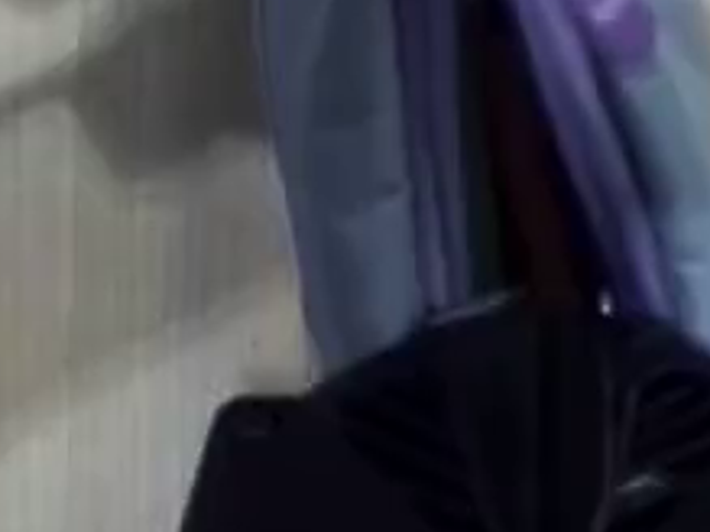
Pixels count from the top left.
**How far from the camera would you say the bag at 468,40 is? Reply in plain English.**
Approximately 19.0 cm.

**In three-dimensional space, how far apart are the bag at 468,40 and point 147,60? Reply in plain English.**
Approximately 10.2 cm.

**Check whether point 209,329 lies at a greater depth than point 539,76.**
yep

**Check whether the distance from the camera to point 17,167 is below 21 cm.**
nope

**How much distance separates the camera from point 24,251? Reply in plain English.**
It's roughly 27.9 cm from the lens.

